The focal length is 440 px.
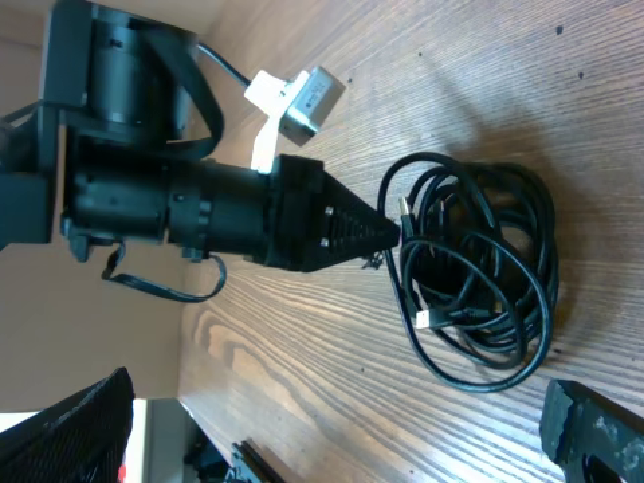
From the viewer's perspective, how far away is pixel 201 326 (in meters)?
0.827

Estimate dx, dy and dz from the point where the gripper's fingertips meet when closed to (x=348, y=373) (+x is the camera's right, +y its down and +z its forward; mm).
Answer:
(20, 90, 314)

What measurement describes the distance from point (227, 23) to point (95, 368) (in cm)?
71.4

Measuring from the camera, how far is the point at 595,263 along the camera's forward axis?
22.0 cm

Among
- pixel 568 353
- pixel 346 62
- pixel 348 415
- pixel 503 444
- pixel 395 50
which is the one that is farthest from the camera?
pixel 346 62

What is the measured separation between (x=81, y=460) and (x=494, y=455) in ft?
0.845

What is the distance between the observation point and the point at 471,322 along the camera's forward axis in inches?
10.13

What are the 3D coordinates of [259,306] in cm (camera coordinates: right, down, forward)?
(-8.4, 8.9, 59.9)

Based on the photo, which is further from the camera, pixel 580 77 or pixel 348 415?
pixel 348 415

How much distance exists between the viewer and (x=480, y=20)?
295 mm

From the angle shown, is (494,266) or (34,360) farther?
(34,360)

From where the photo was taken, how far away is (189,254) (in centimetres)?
26.7

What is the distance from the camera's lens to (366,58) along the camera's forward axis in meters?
0.413

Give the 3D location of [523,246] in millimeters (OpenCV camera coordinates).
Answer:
(122, 3, 256)

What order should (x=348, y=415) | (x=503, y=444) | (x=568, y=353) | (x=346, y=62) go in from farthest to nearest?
1. (x=346, y=62)
2. (x=348, y=415)
3. (x=503, y=444)
4. (x=568, y=353)

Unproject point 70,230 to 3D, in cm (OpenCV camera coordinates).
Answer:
(-13.8, -0.6, 24.5)

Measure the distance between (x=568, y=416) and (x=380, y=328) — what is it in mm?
286

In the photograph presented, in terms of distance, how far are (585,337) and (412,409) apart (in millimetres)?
153

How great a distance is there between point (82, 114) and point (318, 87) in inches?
5.28

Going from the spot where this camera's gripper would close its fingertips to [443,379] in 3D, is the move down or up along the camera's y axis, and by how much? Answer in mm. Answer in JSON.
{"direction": "down", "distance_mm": 55}

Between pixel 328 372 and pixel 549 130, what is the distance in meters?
0.303

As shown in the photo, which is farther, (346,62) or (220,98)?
(220,98)

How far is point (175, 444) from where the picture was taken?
216.5 centimetres

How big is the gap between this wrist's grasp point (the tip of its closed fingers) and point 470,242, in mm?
185

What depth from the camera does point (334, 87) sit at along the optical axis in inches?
11.03

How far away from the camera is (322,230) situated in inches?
10.78

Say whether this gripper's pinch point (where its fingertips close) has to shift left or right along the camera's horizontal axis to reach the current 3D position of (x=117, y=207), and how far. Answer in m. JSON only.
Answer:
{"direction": "left", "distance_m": 0.116}
